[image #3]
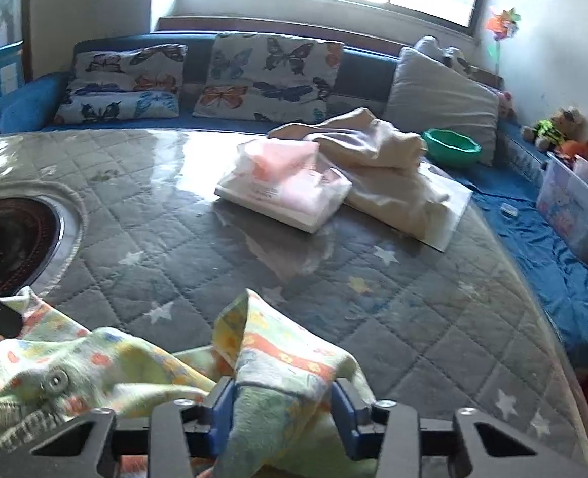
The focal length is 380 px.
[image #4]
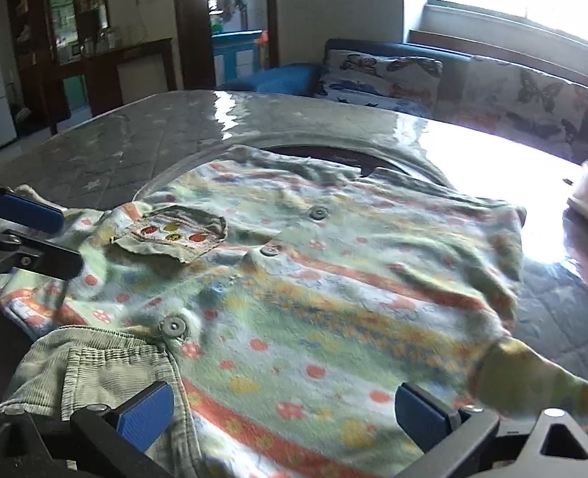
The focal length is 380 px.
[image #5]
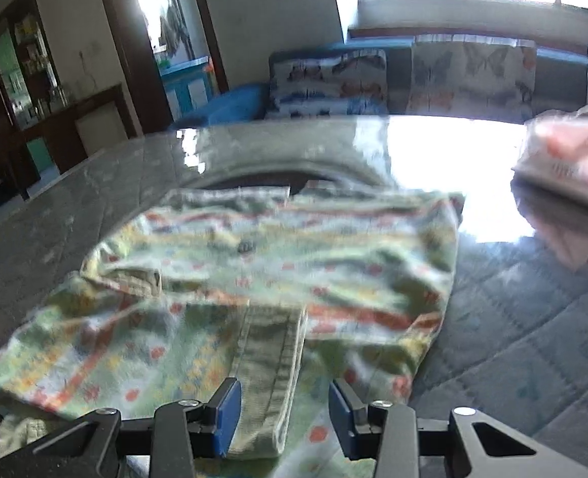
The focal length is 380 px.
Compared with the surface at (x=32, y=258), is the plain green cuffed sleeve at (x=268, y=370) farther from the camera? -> nope
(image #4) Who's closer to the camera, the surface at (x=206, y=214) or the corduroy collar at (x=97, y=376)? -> corduroy collar at (x=97, y=376)
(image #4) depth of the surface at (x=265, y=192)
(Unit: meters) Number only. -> 0.36
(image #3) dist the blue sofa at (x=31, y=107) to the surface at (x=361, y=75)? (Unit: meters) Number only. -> 1.57
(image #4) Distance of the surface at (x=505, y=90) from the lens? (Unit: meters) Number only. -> 1.47
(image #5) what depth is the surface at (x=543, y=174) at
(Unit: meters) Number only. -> 0.32
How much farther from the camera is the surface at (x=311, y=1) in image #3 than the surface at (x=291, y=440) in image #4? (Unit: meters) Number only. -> 2.00
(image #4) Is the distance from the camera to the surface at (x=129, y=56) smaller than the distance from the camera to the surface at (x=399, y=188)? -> nope
